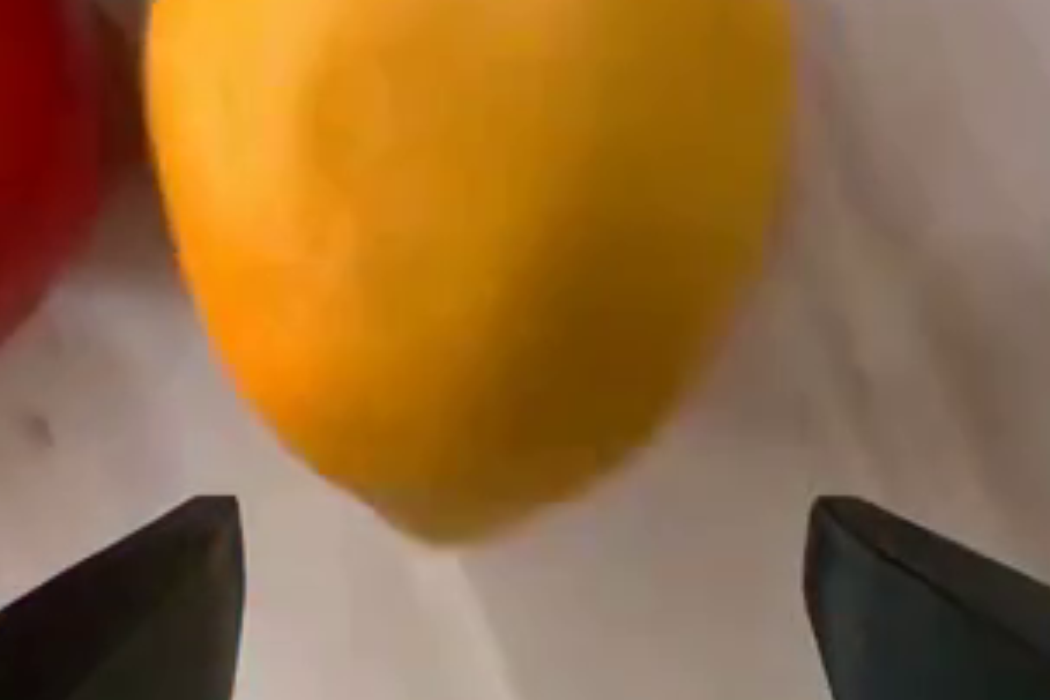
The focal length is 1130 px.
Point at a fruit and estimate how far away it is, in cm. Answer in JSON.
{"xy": [473, 60], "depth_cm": 7.9}
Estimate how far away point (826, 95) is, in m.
0.123
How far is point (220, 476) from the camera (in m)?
0.155
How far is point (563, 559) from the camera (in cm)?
14.2
